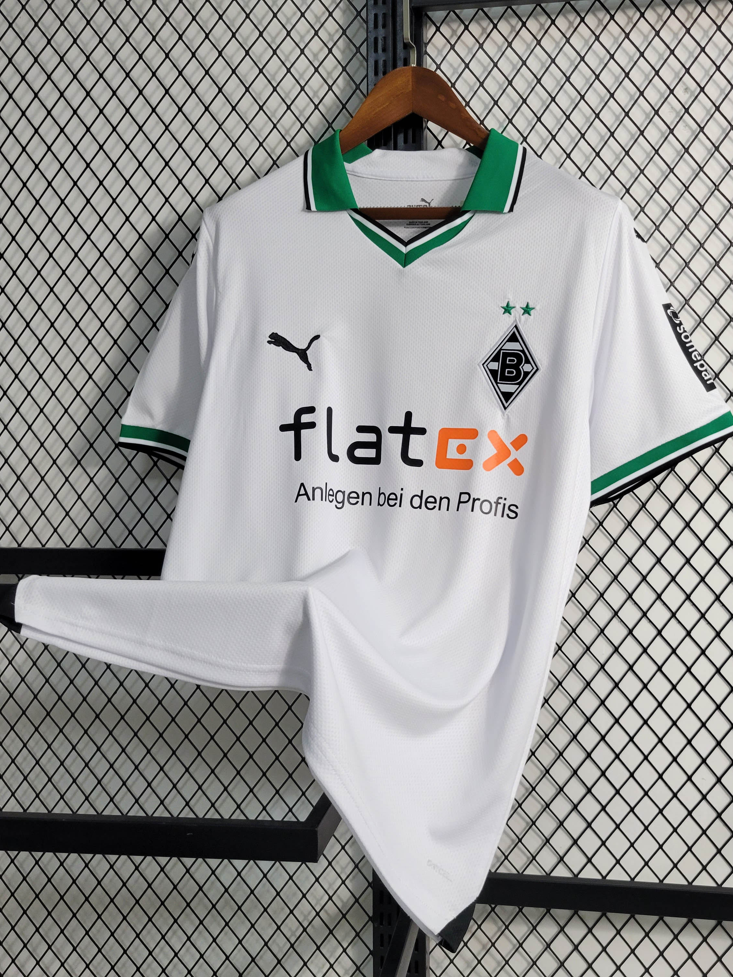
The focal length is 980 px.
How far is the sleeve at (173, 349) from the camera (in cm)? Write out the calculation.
Endpoints: (207, 231), (134, 448)
Actual span ≈ 23.6 cm
Span in the image = √((207 - 134)² + (448 - 231)²) = 229 px
Distance = focal length × actual span / span in the image = 980 × 23.6 / 229 = 101.0 cm
